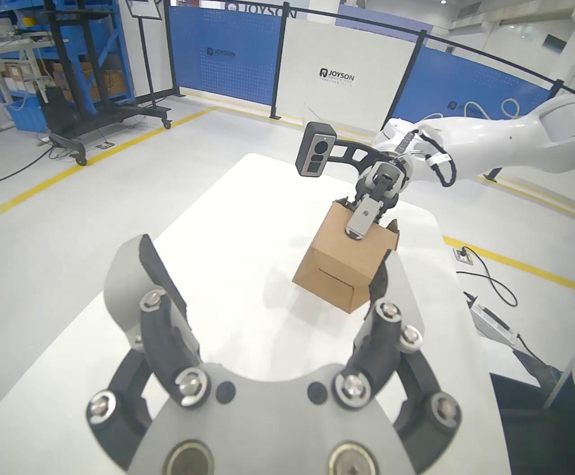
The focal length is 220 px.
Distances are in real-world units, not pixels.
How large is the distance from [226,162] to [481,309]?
1.990m

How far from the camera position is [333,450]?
0.047 meters

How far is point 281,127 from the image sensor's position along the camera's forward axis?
106.39 inches

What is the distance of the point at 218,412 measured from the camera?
0.179 ft

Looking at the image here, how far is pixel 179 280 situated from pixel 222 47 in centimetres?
334.9

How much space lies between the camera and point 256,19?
2255mm

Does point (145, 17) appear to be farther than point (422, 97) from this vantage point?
No

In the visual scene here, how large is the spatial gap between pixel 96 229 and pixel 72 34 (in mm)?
1793

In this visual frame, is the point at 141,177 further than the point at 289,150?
No

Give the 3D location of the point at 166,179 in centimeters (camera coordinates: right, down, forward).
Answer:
(-79.5, -45.8, 156.4)

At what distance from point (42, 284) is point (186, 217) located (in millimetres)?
1006

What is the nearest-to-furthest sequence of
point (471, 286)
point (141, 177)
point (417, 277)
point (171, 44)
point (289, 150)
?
point (417, 277), point (471, 286), point (141, 177), point (289, 150), point (171, 44)

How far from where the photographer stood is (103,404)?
0.060m

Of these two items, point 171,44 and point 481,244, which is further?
point 171,44

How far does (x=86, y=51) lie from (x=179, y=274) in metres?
2.658

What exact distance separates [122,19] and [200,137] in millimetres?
1557

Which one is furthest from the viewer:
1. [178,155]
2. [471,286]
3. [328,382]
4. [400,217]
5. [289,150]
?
[289,150]

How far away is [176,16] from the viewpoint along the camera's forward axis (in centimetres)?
244.9

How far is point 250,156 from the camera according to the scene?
668mm

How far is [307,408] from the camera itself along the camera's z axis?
56 mm

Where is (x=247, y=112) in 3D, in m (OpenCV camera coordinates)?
(-0.385, -1.802, 2.968)

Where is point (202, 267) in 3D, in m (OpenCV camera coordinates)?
(-0.119, 0.044, 0.356)

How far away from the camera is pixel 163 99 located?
2.929m
